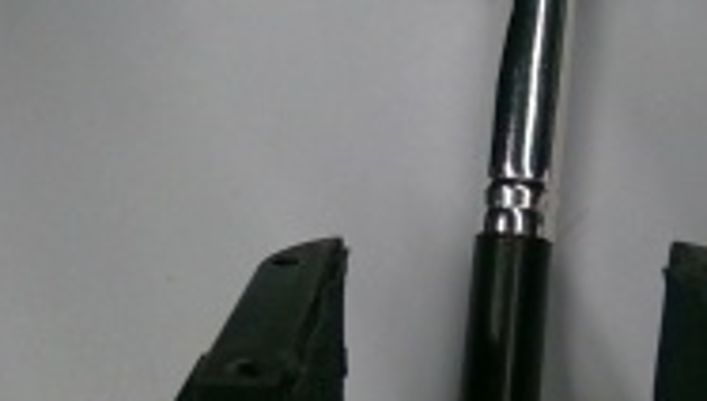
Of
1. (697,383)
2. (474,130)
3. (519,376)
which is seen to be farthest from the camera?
(474,130)

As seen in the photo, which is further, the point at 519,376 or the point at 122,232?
the point at 122,232

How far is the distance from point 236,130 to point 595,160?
0.064 meters

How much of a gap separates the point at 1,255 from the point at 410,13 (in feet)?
0.281

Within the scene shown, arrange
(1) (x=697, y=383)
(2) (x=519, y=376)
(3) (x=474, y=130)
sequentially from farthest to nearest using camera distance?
(3) (x=474, y=130)
(2) (x=519, y=376)
(1) (x=697, y=383)

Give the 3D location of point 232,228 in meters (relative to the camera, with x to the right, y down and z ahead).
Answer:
(-0.021, 0.005, 0.145)

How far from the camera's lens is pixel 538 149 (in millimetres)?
130

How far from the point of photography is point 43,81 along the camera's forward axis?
162mm

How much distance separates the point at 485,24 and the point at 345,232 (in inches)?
1.77

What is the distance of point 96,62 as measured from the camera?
6.34 inches

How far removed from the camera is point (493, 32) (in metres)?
0.147

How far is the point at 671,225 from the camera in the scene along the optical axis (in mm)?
130

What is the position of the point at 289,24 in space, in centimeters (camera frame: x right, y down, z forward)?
(-1.1, -3.2, 15.5)

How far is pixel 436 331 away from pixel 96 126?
0.074 metres

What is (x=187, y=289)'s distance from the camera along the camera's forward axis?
14.4cm

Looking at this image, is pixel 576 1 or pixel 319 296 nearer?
pixel 319 296

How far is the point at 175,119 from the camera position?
0.154 metres

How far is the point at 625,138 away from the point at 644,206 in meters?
0.012

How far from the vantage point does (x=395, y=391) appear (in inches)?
5.16

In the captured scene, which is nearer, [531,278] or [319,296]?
[319,296]

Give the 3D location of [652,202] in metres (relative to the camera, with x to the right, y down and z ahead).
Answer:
(0.049, 0.000, 0.132)

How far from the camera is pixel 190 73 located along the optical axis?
0.156 metres

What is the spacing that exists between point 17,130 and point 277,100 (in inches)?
1.98
